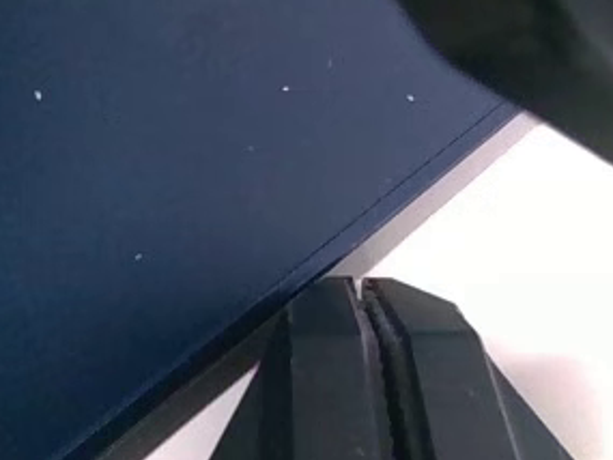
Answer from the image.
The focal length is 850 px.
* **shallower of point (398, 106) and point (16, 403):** point (16, 403)
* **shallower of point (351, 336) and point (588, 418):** point (351, 336)
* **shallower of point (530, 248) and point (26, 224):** point (26, 224)
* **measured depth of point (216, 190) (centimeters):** 10
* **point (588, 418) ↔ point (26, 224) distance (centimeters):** 7
